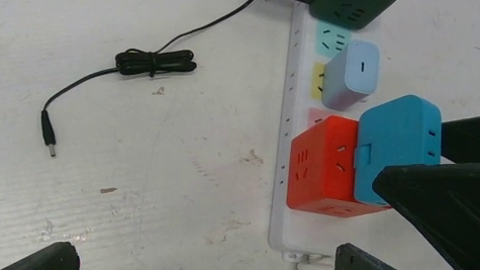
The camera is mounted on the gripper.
Splitting the image down the middle, would the right piece hold more or less of the red adapter than the left piece?
=> more
Suppose the image is a map with north at the bottom. Is the plug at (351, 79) north of the red adapter?
=> no
In pixel coordinates where y counts downward from the top row, which of the plug or the red adapter has the larger y value?
=> the red adapter
